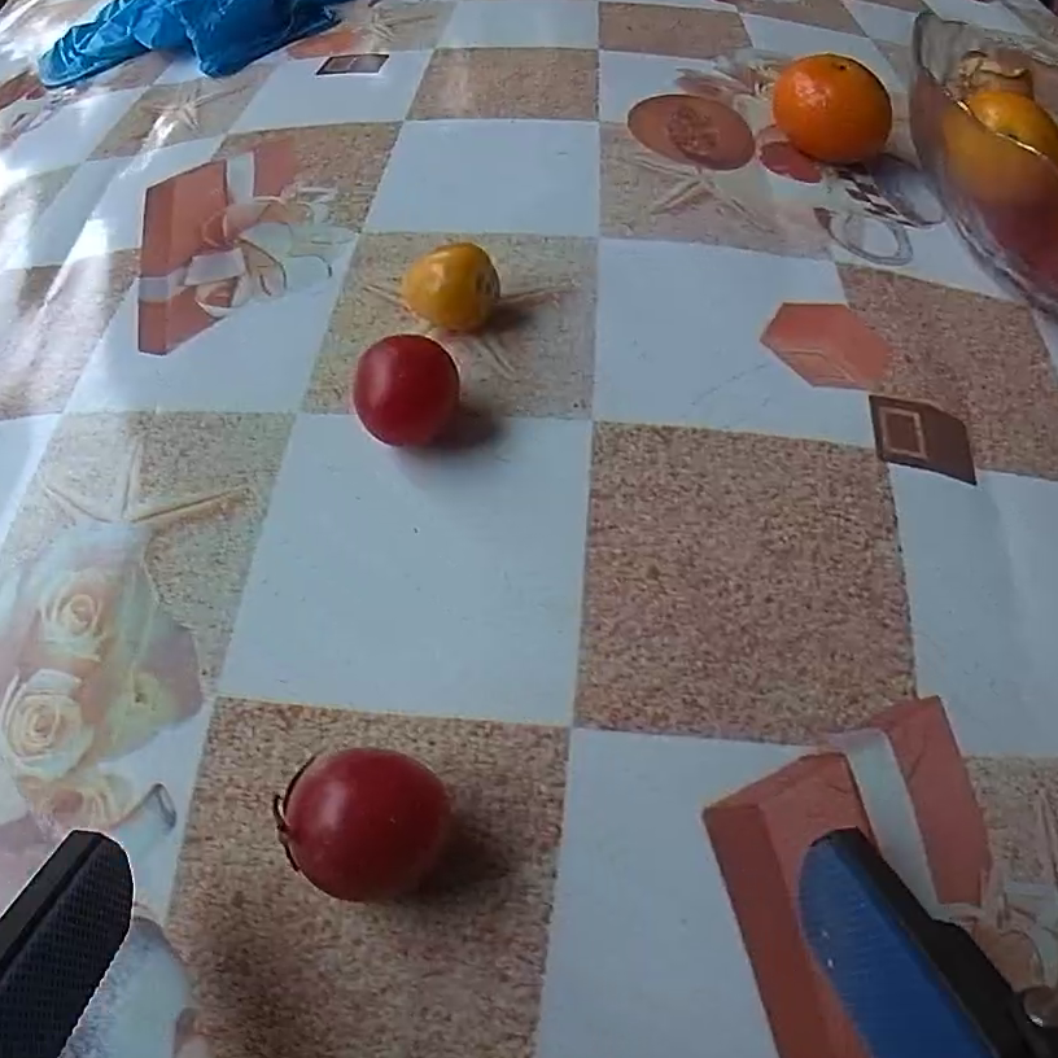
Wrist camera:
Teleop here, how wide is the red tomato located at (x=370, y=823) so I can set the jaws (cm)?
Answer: Something like 2.6 cm.
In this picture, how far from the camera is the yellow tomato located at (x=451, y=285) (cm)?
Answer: I'd estimate 16.4 cm.
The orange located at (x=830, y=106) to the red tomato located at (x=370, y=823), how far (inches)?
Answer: Somewhere around 9.1 in.
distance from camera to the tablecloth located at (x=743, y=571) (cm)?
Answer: Its depth is about 14.1 cm.
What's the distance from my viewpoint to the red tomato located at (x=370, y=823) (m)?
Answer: 0.107 m or so.
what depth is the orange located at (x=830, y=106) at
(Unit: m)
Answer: Roughly 0.184 m from the viewpoint.
